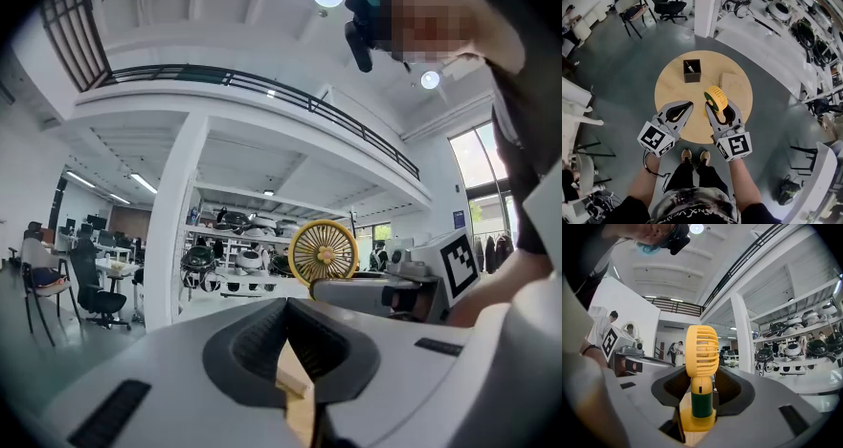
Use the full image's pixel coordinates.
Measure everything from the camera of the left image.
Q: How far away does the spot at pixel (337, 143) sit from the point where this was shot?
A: approx. 1.82 meters
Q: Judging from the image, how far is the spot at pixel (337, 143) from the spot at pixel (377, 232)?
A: approx. 4.35 meters
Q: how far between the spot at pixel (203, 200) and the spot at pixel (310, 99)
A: approx. 2.48 meters
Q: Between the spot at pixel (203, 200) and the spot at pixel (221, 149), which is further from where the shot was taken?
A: the spot at pixel (221, 149)
